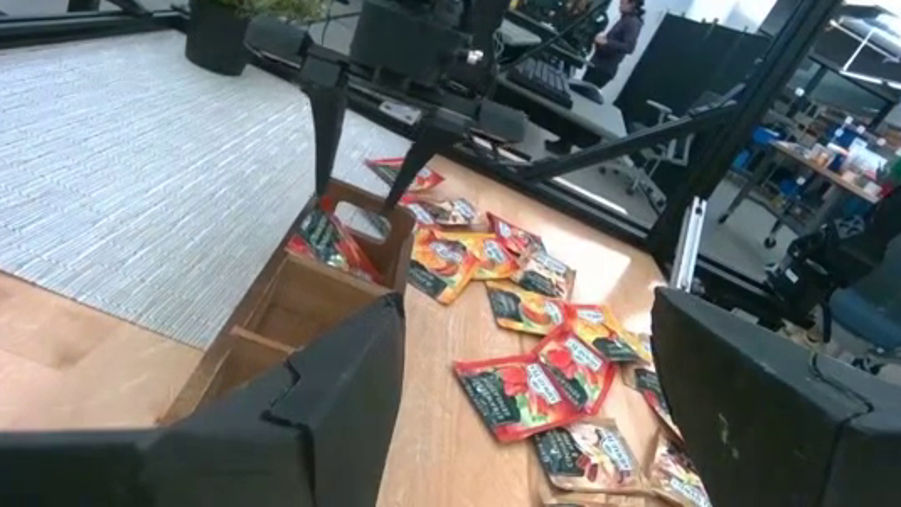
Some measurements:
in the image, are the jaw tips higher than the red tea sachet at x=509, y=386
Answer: yes
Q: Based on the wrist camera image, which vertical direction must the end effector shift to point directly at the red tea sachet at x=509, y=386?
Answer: down
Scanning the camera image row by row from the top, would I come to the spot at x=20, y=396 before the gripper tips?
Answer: no
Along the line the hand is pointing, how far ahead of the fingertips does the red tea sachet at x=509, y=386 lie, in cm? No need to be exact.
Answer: 21 centimetres
